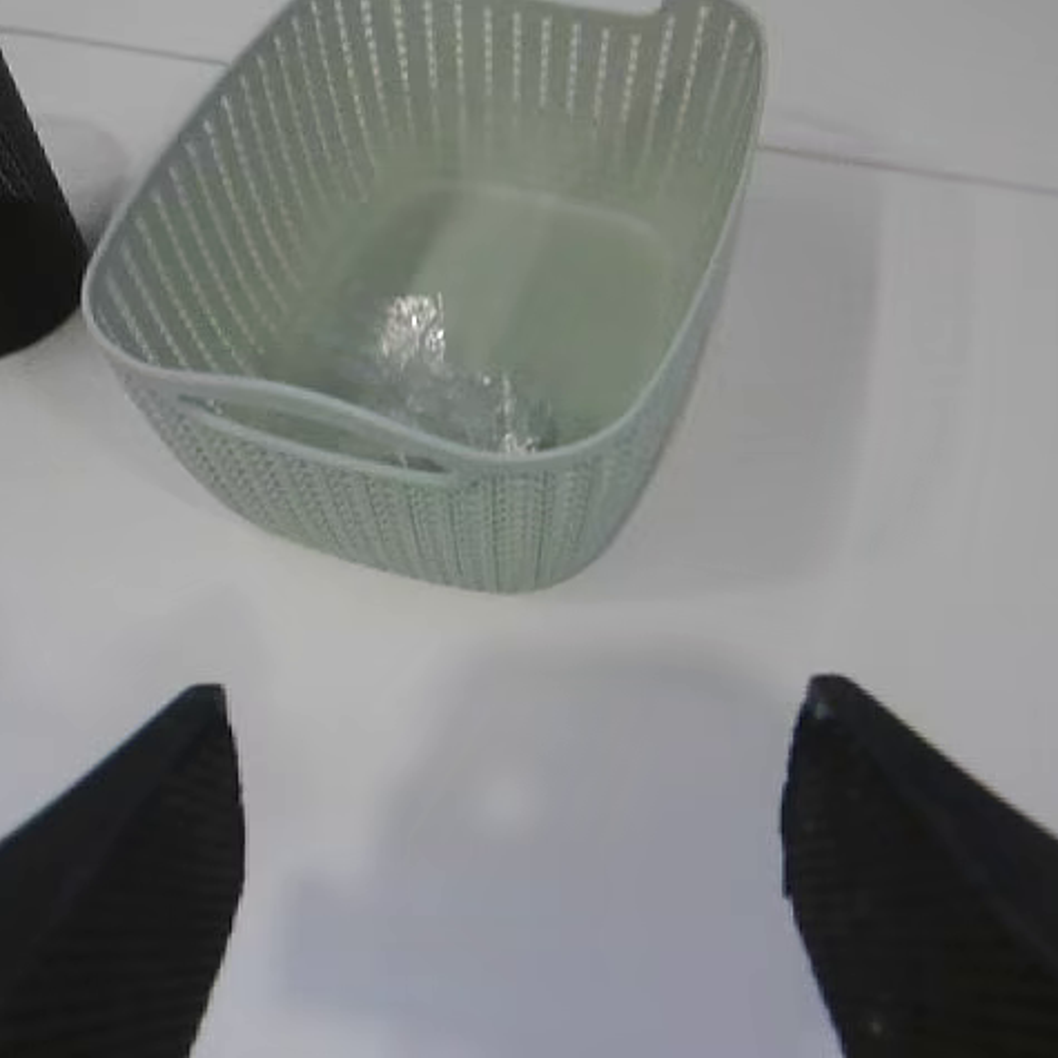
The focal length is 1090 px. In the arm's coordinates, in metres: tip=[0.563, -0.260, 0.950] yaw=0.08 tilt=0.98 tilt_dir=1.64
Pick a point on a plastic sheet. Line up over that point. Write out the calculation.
Plastic sheet: at (439, 379)
Spot straight below the gripper: (487, 959)
Error right in the image ≈ -0.014 m
Error up in the image ≈ 0.151 m
Image right, in the arm's axes = (cos(yaw), sin(yaw)) = (cos(0.08), sin(0.08)) = (0.997, 0.080)
Image up, in the arm's axes = (-sin(yaw), cos(yaw)) = (-0.080, 0.997)
Move = error right * image right + error up * image up = -0.014 * (0.997, 0.080) + 0.151 * (-0.080, 0.997) = (-0.026, 0.149) m
Target = tip + move = (0.563, -0.260) + (-0.026, 0.149) = (0.537, -0.111) m
Distance to move = sqrt((-0.026)^2 + 0.149^2) = 0.151 m
Already lined up (within 0.02 m)? 0.151 >= 0.02, so no
